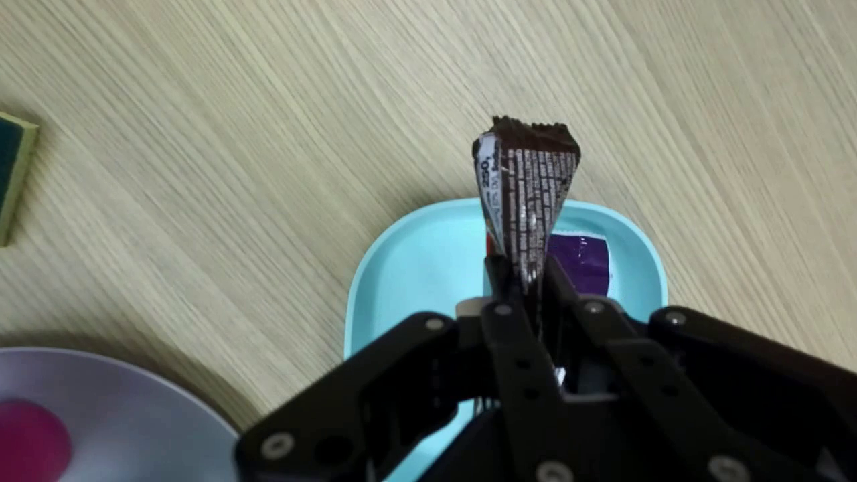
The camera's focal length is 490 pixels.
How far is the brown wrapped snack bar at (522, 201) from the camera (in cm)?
15.6
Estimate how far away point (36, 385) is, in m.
0.27
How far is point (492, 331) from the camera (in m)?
0.12
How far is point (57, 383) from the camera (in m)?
0.27
